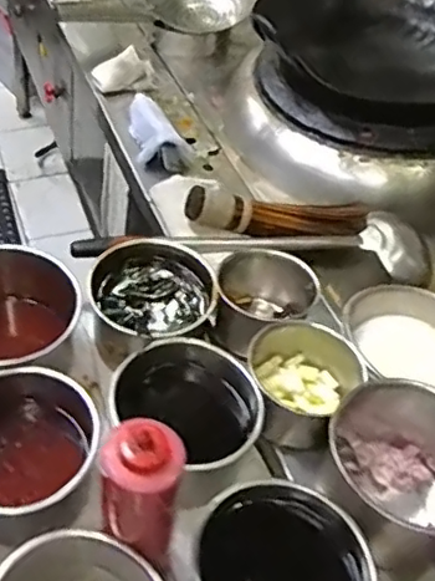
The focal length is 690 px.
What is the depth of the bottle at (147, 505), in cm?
61.2
